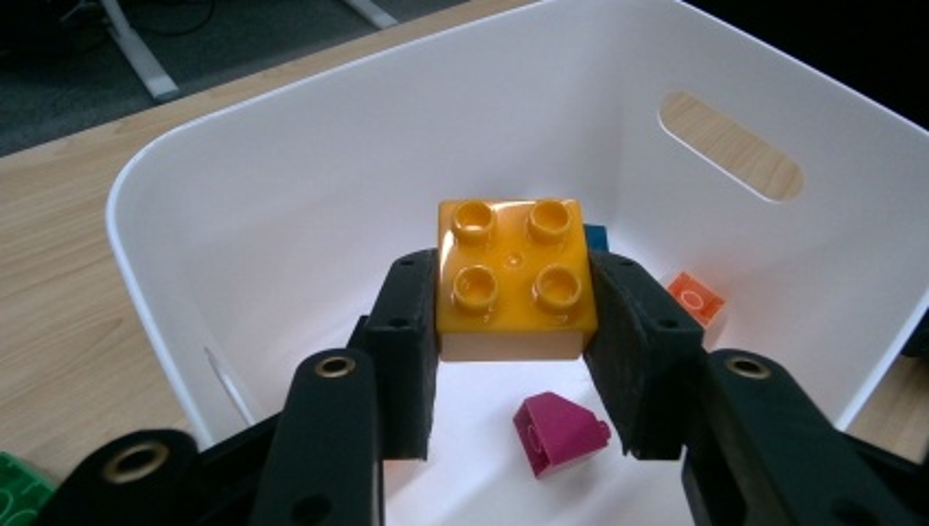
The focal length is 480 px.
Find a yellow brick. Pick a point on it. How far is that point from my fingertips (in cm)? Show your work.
Where the fingertips would meet: pixel (505, 295), depth ≈ 11.4 cm
Yellow brick: pixel (513, 290), depth ≈ 9.5 cm
Ahead = object depth - fingertip depth = 9.5 - 11.4 = -1.9 cm
Right of the fingertips ≈ 0.0 cm
Down from the fingertips ≈ -0.2 cm
Distance = √(ahead² + right² + down²) = √((-1.9)² + 0.0² + (-0.2)²) = 1.9 cm
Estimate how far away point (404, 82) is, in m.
0.197
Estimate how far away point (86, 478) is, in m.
0.053
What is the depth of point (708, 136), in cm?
41.7
